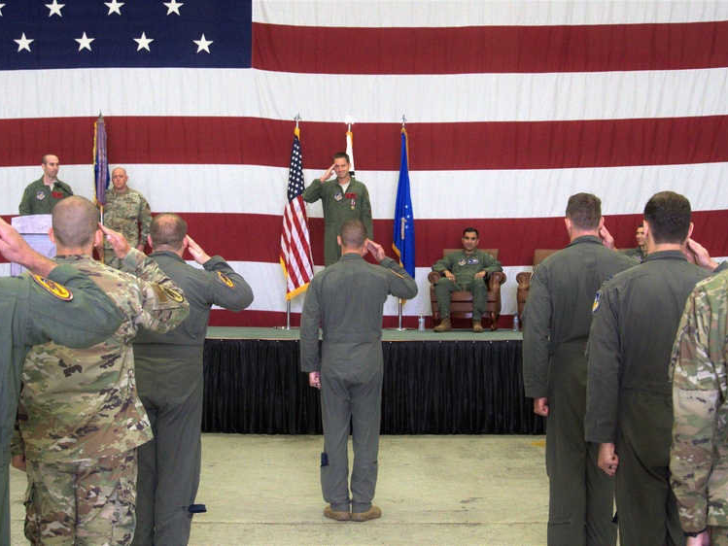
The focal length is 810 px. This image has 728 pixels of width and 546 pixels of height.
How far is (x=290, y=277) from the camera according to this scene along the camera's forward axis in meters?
7.97

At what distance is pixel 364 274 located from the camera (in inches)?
178

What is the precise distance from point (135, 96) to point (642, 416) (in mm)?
7004

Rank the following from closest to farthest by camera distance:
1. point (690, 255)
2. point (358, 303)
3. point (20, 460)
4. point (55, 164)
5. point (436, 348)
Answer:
point (20, 460) < point (690, 255) < point (358, 303) < point (436, 348) < point (55, 164)

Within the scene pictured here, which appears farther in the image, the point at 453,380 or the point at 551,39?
the point at 551,39

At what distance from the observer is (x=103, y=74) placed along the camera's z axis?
8.53m

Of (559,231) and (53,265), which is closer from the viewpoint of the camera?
(53,265)

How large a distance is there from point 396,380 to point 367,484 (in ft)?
6.74

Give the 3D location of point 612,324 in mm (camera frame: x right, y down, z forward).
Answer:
(868, 182, 2862)

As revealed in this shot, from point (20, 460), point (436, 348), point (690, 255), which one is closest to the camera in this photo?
point (20, 460)

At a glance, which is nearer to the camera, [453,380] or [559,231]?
[453,380]

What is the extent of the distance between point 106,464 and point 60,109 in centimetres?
692

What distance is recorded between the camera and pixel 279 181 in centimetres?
849

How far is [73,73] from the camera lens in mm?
8549

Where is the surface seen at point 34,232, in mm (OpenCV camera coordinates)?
(-2009, -246, 4894)

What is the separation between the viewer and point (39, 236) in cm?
477

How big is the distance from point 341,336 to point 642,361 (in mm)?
1976

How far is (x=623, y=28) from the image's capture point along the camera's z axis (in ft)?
28.1

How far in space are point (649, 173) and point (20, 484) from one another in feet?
21.9

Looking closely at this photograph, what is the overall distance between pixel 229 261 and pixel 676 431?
692 cm

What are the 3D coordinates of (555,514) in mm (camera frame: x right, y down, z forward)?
(834, 1053, 3564)

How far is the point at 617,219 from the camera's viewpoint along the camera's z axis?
338 inches

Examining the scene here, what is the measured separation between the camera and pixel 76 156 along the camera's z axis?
857 centimetres
